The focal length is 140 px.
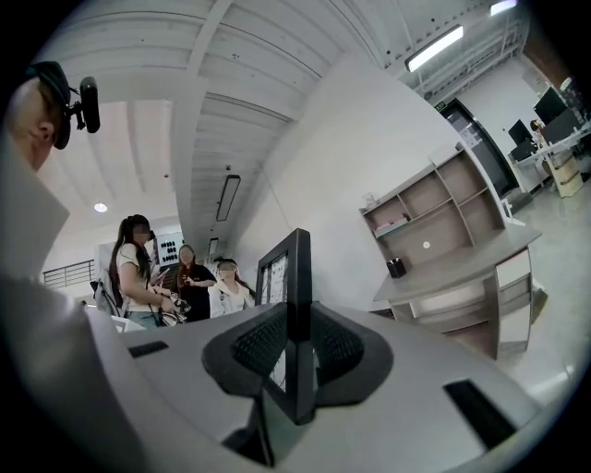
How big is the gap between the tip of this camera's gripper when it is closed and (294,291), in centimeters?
0.9

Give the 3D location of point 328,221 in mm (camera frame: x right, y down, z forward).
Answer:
(304, -162, 1433)

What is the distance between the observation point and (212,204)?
2.42m

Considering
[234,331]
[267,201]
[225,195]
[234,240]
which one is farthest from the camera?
[234,240]

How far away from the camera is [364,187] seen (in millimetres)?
1102

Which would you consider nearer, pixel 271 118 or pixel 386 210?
pixel 386 210

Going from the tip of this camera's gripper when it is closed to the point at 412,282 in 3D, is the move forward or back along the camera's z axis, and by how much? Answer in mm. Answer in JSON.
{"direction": "forward", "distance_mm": 598}

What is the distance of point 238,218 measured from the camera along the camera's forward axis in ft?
10.35

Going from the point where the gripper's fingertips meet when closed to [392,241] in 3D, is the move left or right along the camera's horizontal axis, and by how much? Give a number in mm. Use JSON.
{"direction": "right", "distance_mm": 769}

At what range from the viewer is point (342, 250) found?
4.493 ft

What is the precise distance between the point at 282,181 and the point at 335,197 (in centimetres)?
88.1

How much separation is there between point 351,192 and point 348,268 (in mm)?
739

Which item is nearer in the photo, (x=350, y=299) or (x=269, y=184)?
(x=350, y=299)

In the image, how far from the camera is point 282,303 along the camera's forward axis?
10.2 centimetres

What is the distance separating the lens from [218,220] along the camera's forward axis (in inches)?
93.43

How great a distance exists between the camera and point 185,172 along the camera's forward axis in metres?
1.34

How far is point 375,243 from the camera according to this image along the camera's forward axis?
3.659ft

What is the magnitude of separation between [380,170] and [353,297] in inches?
49.07

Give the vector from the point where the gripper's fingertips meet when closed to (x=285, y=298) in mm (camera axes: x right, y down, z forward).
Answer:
(-5, 1, 8)

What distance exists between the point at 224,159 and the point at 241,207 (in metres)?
1.30

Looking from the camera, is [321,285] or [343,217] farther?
[321,285]

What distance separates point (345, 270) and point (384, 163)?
1051mm

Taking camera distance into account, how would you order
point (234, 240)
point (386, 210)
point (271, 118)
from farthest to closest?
point (234, 240) > point (271, 118) > point (386, 210)

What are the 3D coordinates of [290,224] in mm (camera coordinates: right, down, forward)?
(-119, -158, 1866)

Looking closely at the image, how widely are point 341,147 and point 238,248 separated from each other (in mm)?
3248

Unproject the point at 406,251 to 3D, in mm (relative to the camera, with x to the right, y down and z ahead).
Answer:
(850, 119, 939)

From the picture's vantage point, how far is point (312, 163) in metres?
1.44
